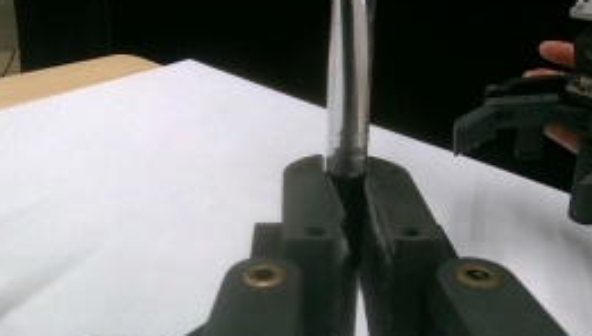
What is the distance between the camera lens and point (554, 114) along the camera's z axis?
1.113ft

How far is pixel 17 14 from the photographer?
1235 millimetres

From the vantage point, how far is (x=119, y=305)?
0.819 ft

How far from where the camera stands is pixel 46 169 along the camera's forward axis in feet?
1.12

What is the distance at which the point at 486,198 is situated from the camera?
17.66 inches

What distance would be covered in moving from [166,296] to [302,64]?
97.3 centimetres

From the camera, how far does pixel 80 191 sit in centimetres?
32.8

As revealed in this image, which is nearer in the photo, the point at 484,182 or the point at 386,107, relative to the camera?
the point at 484,182

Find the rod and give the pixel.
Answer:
(350, 66)

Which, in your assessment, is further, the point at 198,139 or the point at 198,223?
the point at 198,139

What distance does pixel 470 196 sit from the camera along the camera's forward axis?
1.460 ft

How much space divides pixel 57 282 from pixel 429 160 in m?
0.36

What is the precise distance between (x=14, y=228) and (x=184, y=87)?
0.28 meters

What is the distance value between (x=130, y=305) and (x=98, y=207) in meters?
0.09

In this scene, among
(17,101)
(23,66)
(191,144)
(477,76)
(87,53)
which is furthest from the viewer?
(87,53)

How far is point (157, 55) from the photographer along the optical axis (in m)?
1.39

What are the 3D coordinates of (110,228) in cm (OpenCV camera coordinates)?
(-11.4, 3.7, 30.2)

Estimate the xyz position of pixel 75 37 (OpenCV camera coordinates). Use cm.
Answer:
(-62.2, -36.9, 138.5)
